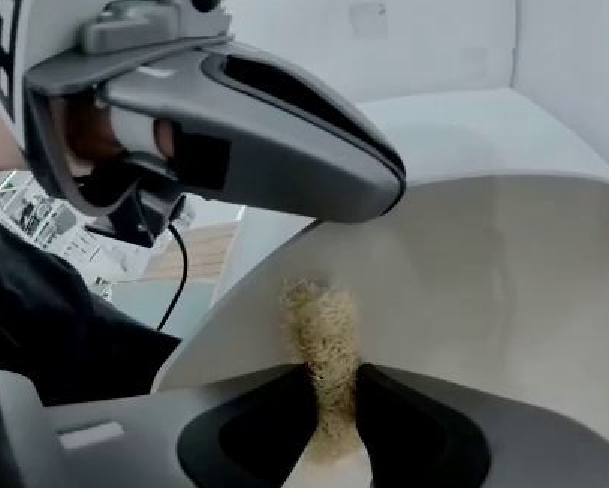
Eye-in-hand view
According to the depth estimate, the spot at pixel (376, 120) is 305mm from the camera.
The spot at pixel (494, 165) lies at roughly 195mm from the camera.
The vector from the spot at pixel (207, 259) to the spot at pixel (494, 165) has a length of 1686mm.
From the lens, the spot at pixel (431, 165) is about 227mm away.
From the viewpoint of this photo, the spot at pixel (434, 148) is 238mm away.
